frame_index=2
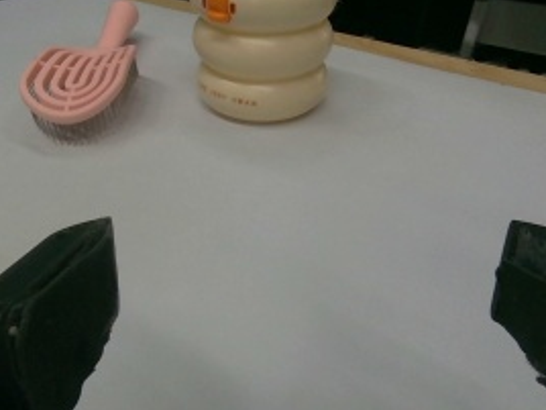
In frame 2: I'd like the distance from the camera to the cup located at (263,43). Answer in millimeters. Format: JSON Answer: {"answer_mm": 289}
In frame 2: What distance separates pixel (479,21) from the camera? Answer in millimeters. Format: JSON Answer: {"answer_mm": 1554}
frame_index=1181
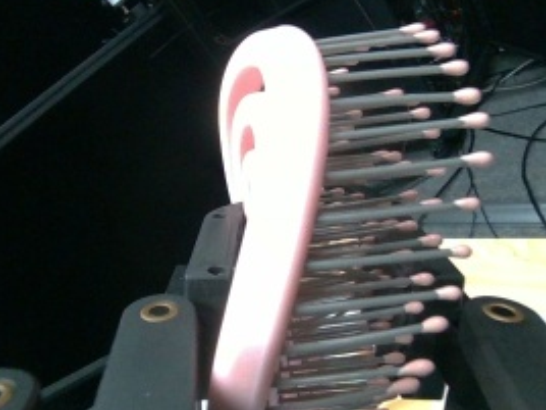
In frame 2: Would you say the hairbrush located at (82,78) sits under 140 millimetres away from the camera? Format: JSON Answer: {"answer": false}
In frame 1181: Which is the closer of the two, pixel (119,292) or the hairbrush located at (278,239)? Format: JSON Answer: {"answer": "hairbrush located at (278,239)"}
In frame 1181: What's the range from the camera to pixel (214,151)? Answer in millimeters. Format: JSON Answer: {"answer_mm": 1481}
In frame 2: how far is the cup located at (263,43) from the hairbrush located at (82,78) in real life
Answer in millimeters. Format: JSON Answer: {"answer_mm": 131}
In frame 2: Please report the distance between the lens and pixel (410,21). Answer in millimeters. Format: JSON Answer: {"answer_mm": 1756}
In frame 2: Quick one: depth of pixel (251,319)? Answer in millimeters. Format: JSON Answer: {"answer_mm": 195}
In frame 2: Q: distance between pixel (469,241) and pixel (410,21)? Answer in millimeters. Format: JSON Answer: {"answer_mm": 1741}
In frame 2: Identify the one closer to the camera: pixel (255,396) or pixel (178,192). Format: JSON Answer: {"answer": "pixel (255,396)"}
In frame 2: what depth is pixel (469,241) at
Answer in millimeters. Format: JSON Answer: {"answer_mm": 237}
